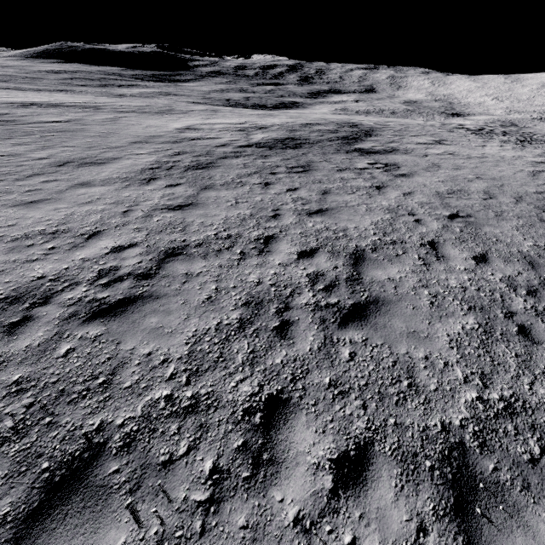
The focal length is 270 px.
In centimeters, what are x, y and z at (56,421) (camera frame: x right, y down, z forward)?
(-252, 174, 319)

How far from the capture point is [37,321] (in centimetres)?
430

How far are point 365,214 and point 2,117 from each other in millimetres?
23635

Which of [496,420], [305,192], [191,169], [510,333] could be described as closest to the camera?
[496,420]

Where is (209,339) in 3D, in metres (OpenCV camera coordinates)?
(-0.96, 1.03, 4.19)

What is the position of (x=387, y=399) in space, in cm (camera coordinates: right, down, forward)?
(152, 168, 359)

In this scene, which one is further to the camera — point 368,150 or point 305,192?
point 368,150

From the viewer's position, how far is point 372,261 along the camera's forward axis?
6113 millimetres

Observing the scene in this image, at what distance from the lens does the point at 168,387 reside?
3574mm

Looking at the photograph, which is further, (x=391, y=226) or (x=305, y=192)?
(x=305, y=192)

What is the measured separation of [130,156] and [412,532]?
1443cm

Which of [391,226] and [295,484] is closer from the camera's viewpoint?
[295,484]

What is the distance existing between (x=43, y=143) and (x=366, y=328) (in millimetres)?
16803

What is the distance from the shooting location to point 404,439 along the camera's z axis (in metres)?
3.22

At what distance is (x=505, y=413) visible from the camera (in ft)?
11.6

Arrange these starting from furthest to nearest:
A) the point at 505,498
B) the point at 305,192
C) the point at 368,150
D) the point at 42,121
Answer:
the point at 42,121 → the point at 368,150 → the point at 305,192 → the point at 505,498

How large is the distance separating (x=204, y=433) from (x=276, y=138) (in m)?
17.2

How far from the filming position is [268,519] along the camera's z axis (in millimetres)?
2615

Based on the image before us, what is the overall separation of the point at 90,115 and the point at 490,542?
2735 cm

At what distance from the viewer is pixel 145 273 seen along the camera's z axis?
5.36 m

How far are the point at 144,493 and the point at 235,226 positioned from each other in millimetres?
5541

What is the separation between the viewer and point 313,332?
4.40 meters

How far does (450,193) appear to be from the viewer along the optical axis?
32.7 ft
